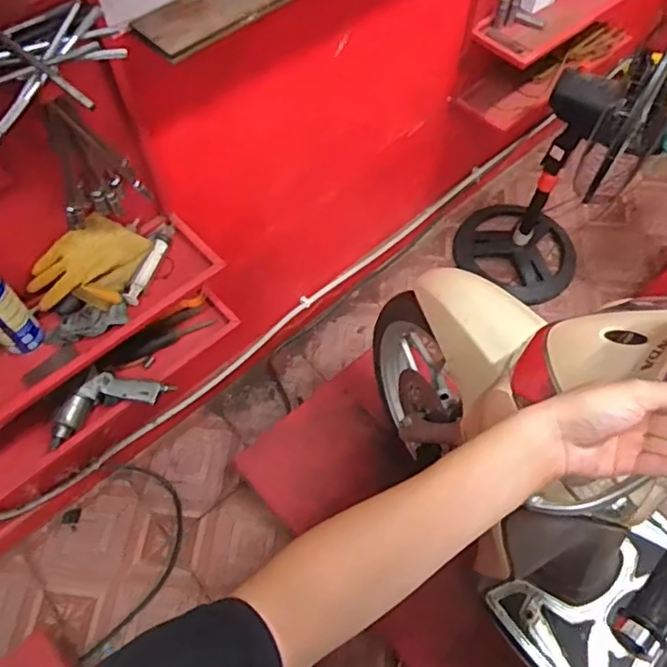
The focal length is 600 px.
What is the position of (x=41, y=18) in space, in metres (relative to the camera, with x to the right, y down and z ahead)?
(-0.330, -0.357, 0.690)

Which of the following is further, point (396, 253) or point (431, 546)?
point (396, 253)

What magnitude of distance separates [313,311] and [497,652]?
97.4 centimetres

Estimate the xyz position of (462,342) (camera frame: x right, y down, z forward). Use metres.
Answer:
(0.214, 0.015, 0.985)

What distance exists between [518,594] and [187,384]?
3.071 ft

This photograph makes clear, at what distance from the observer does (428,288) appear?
3.553 feet

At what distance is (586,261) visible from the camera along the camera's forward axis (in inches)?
75.08

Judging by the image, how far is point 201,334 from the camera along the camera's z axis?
47.15 inches

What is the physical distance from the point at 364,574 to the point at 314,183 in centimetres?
108.1

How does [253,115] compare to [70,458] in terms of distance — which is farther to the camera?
[70,458]

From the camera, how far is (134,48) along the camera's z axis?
0.819 m

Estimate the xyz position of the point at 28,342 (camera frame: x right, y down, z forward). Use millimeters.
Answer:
(-477, 15, 942)

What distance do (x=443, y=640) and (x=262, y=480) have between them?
0.544m

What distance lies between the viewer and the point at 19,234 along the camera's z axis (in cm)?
89.0

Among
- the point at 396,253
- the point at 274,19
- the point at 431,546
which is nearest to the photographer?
the point at 431,546

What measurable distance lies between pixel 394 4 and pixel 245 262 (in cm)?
60.5

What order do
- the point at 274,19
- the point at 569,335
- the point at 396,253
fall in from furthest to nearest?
1. the point at 396,253
2. the point at 274,19
3. the point at 569,335

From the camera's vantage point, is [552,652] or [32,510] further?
[32,510]

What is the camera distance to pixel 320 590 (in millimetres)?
407

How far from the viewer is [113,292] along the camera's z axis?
0.988m

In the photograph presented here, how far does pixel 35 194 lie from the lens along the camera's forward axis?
2.822 feet

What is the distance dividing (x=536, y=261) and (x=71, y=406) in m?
1.375

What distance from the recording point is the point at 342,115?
1290 mm
